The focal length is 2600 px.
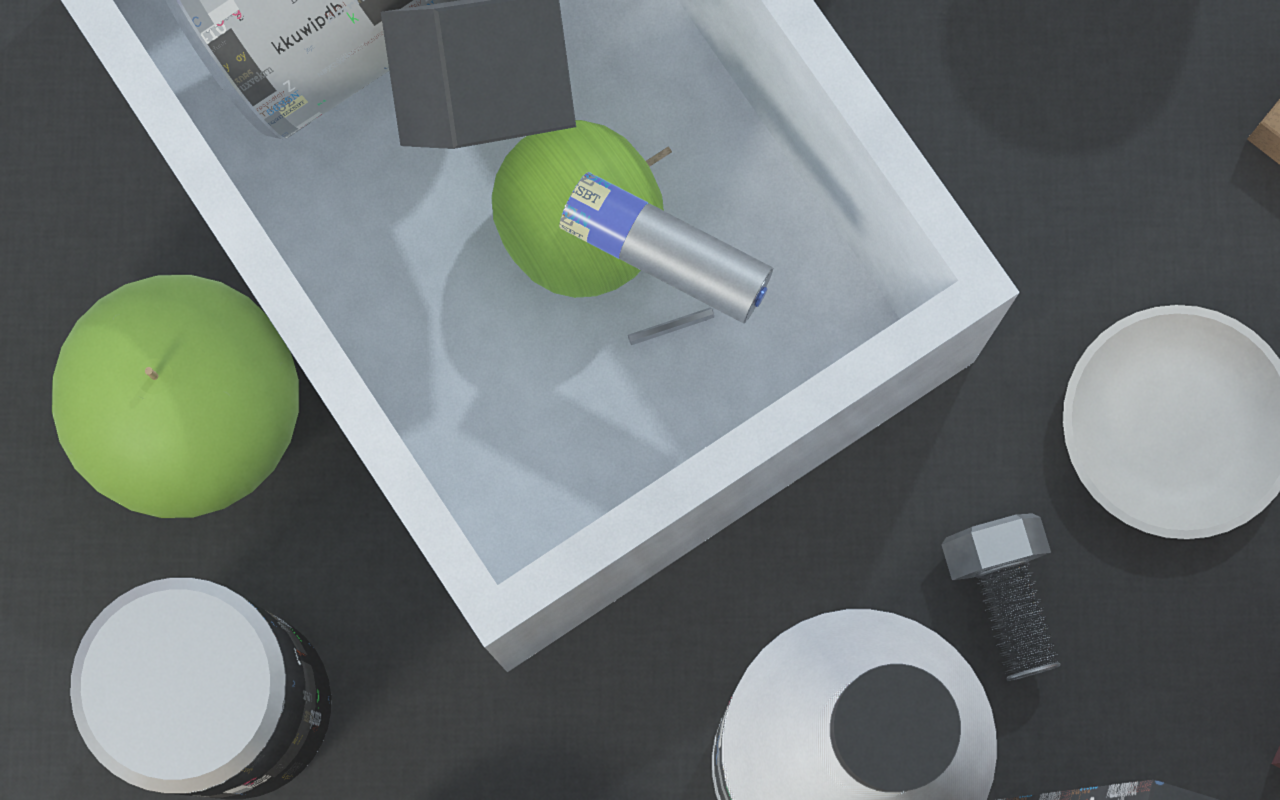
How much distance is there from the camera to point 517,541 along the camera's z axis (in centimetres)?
92.0

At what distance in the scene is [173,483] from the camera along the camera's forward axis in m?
0.86

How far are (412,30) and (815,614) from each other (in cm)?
25.2

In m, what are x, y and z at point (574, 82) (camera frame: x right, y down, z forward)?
(-0.024, -0.116, 0.949)

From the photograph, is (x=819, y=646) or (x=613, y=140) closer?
(x=819, y=646)

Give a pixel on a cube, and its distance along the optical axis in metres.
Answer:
(478, 71), 0.819 metres

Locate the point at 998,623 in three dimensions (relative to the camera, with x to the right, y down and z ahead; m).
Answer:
(0.124, 0.077, 0.901)

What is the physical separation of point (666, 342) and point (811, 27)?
149mm

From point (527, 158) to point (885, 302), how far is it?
0.14 meters

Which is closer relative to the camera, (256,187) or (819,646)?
(819,646)

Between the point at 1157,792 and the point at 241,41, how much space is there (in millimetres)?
400

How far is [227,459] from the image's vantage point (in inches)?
34.09

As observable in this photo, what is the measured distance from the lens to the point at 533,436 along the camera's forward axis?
36.49 inches

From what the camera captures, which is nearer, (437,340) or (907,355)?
(907,355)

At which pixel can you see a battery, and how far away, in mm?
(666,247), 853 mm

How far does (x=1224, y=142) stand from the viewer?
0.95m

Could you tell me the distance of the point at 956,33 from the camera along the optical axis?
954 millimetres

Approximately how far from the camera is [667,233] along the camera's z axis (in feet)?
2.80

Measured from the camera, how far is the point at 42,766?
35.89 inches
